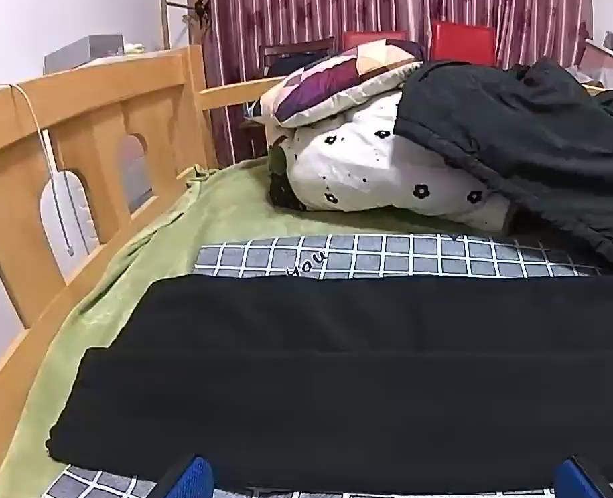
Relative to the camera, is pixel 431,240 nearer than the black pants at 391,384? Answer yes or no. no
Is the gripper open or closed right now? It is open.
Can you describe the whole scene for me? A bed with a wooden frame and a green cover holds a folded black garment lying on a grey checked cloth. Behind it are a white bundle with black flowers, a colorful patterned pillow and a dark jacket-like garment. Red chair backs and patterned reddish curtains can be seen in the background.
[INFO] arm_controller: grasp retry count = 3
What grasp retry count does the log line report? 3 retries
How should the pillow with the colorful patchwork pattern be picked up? Grip a free edge of the pillow gently and lift it slowly so nothing resting against it gets dragged along.
